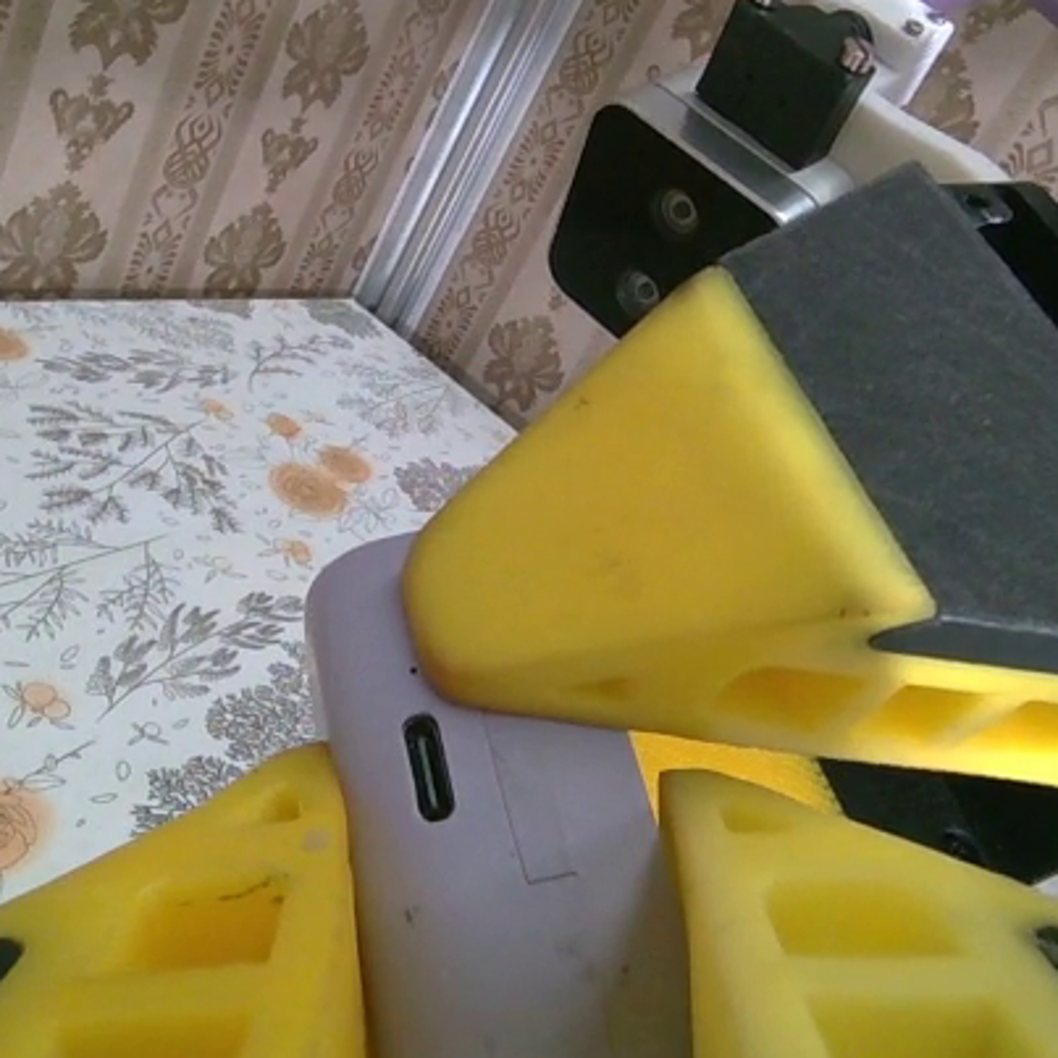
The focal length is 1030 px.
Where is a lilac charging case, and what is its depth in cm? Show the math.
Position in the image: (489, 865)
Endpoints: (351, 836), (644, 786)
Size in the image = √((644 - 351)² + (836 - 786)²) = 297 px
Real size ≈ 2.3 cm
Distance from the camera = focal length · real size / size in the image = 1030 · 2.3 / 297 = 8.0 cm
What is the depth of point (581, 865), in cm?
7.6
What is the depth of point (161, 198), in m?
0.573
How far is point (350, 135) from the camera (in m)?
0.661
